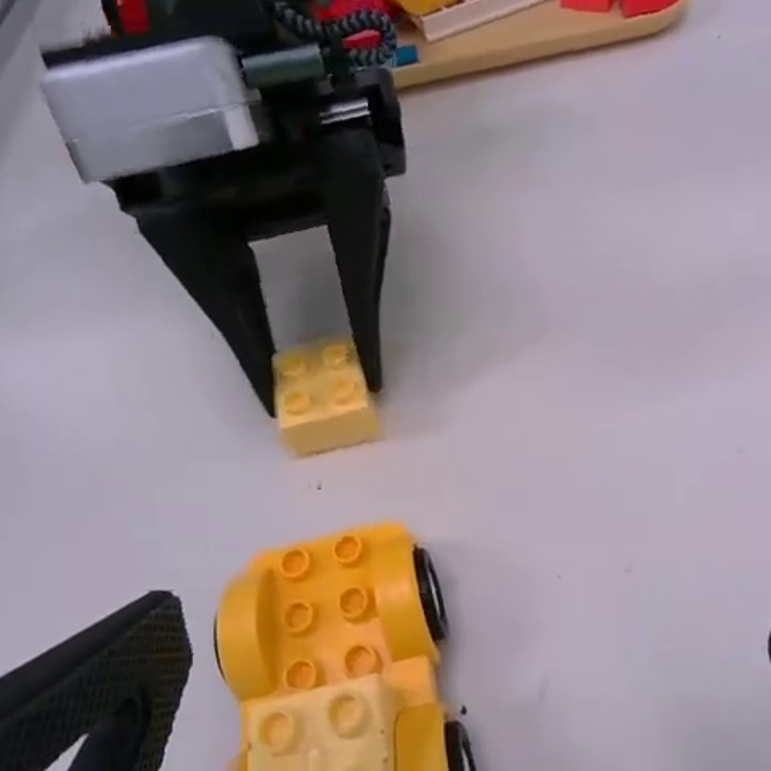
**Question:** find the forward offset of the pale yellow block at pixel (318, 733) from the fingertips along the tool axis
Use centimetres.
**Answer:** Approximately 2.4 centimetres

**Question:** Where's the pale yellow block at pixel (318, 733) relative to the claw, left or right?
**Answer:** Left

